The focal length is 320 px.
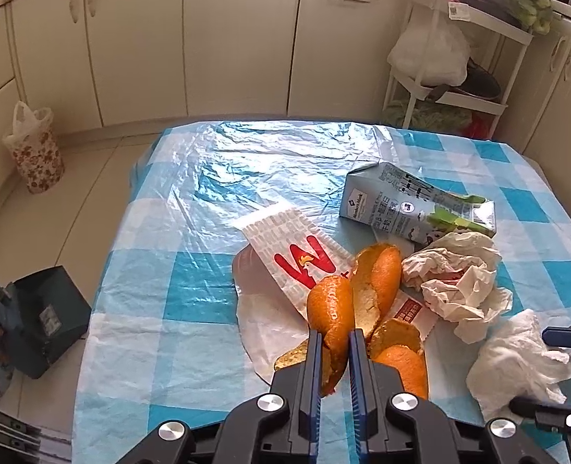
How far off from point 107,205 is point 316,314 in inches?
38.54

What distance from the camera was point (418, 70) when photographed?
771mm

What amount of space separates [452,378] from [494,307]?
0.194 ft

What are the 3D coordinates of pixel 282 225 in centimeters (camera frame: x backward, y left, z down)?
(-23.3, 0.2, -0.5)

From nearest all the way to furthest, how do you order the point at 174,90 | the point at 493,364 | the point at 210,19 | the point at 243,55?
the point at 493,364 < the point at 210,19 < the point at 243,55 < the point at 174,90

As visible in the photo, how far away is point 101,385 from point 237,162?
232 mm

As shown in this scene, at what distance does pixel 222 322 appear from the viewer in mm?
195

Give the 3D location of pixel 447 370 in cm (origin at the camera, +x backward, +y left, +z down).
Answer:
(-17.3, -10.3, 8.9)

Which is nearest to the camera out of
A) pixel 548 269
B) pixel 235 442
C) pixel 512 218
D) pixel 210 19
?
pixel 235 442

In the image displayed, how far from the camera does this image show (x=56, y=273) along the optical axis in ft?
2.284

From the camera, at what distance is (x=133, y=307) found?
0.644 feet

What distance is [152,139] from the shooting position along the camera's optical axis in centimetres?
114.3

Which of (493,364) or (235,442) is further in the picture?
(493,364)

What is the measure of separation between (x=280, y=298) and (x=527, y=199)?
12.69 inches

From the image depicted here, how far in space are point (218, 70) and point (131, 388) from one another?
1061 mm

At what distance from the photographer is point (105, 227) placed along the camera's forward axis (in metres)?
0.841

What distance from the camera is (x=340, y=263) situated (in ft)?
0.764

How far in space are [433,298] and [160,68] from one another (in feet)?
3.700

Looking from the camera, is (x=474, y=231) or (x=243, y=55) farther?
(x=243, y=55)

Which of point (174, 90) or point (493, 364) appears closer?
point (493, 364)

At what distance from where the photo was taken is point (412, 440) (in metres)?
0.058

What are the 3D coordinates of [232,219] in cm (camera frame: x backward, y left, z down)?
(-25.7, 4.3, -1.0)

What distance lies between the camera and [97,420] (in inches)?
5.51
